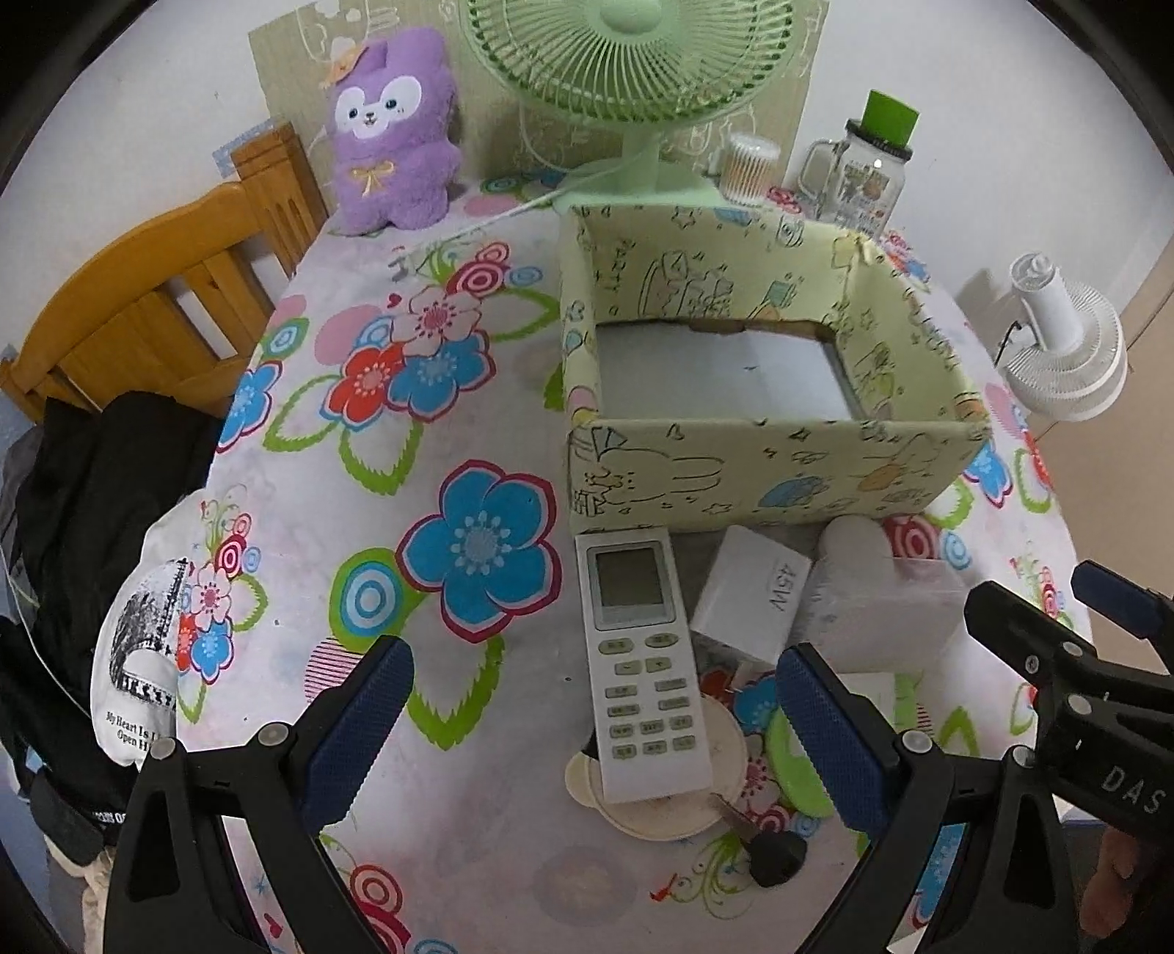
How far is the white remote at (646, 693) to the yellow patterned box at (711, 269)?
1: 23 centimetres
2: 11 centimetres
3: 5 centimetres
1
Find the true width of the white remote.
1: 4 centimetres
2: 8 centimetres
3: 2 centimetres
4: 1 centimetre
1
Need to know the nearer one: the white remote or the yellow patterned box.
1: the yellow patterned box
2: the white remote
2
